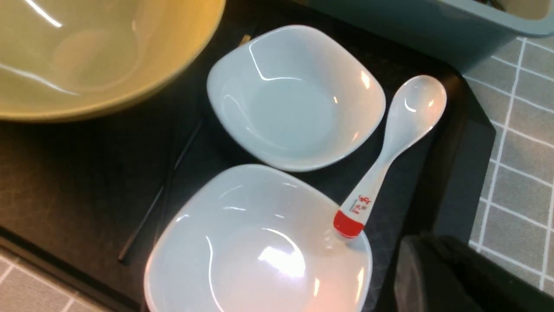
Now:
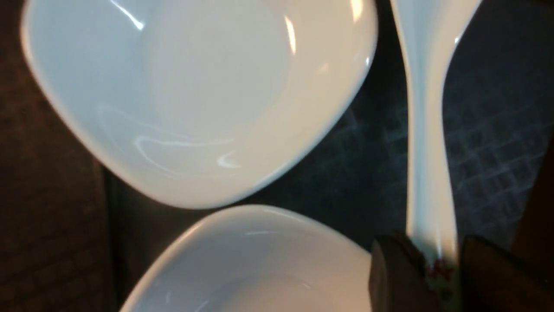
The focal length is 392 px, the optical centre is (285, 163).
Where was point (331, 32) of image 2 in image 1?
[312, 94]
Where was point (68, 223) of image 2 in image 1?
[139, 176]
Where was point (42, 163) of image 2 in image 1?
[130, 141]
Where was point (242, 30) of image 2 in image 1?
[263, 89]
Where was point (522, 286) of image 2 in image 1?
on the gripper
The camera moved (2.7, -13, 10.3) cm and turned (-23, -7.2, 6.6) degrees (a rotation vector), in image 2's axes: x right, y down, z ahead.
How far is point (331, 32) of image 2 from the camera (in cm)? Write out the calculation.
Same point in image 1: (312, 94)
Lens distortion: small
Corrected for the turn = (312, 94) rotated by (23, 7.2, -6.6) degrees = (352, -101)
Shift in y = -101 - 32 = -133 px
Pixels from centre = -101 - 163 = -264 px
Depth = (focal length · move down - pixels from centre · move ahead) / shift = (392 · (-13) - (-264) · 10.3) / (-133) = (-5096 - (-2719.2)) / (-133) = -2376.8 / (-133) = 17.9 cm
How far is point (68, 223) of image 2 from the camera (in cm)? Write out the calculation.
Same point in image 1: (139, 176)
Lens distortion: small
Corrected for the turn = (139, 176) rotated by (23, 7.2, -6.6) degrees = (179, 30)
Shift in y = 30 - 223 = -193 px
Pixels from centre = 30 - 163 = -133 px
Depth = (focal length · move down - pixels from centre · move ahead) / shift = (392 · (-13) - (-133) · 10.3) / (-193) = (-5096 - (-1369.9)) / (-193) = -3726.1 / (-193) = 19.3 cm
